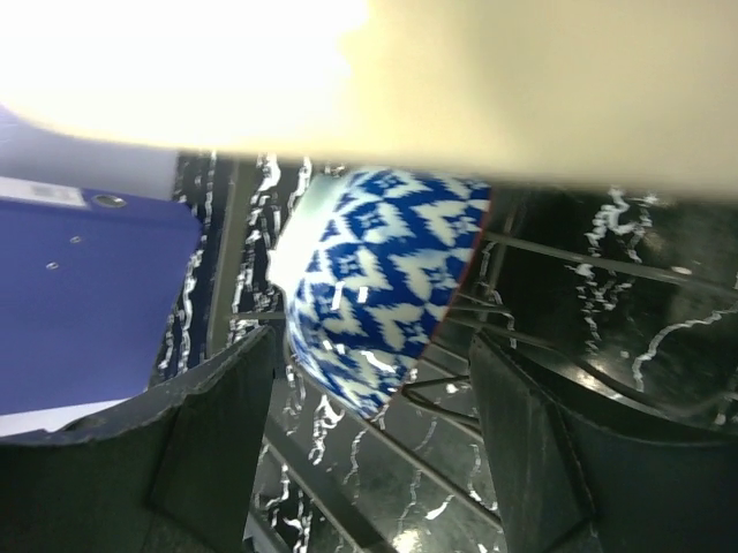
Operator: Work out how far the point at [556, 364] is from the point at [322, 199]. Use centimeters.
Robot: 13.3 centimeters
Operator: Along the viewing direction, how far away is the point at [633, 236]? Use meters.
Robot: 0.188 meters
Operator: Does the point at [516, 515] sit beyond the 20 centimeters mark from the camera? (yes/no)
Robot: No
